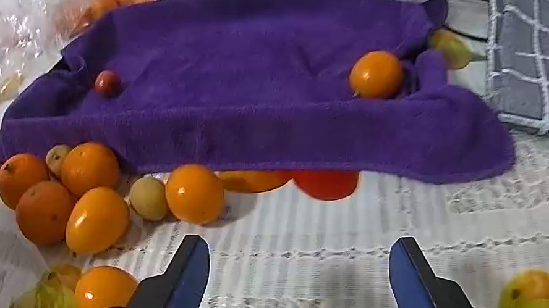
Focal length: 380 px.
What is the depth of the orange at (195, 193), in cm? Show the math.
True size ≈ 3.1 cm
Edges: (195, 164), (195, 223)
Size in the image = 223 − 164 = 59 px
Depth = focal length × true size / size in the image = 380 × 3.1 / 59 = 20.0 cm
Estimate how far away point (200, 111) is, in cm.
21.2
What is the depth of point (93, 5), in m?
0.44
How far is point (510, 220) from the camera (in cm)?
17.3
